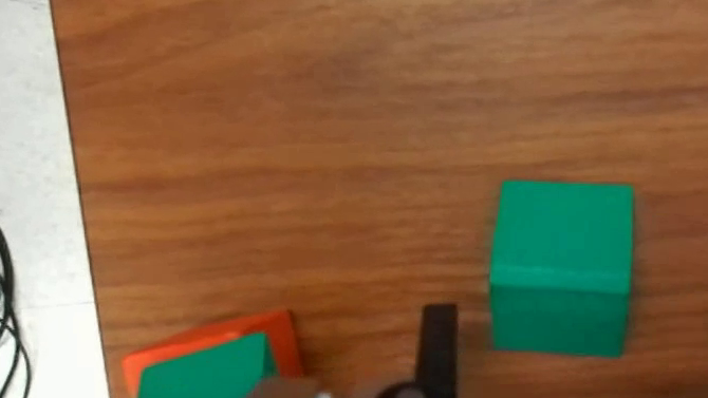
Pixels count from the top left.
farther one between the spot at x=677, y=71 and the spot at x=66, y=220 = spot at x=66, y=220
lens-to-spot at x=377, y=16 distance (metres) = 0.200
depth at the spot at x=37, y=351 (metres) = 1.181
distance from camera to the spot at x=398, y=144 (metres) = 0.200
true distance the spot at x=29, y=335 to the spot at x=398, y=144 (metres) = 1.109
farther item, the spot at x=100, y=29 vs the spot at x=29, y=335 = spot at x=29, y=335
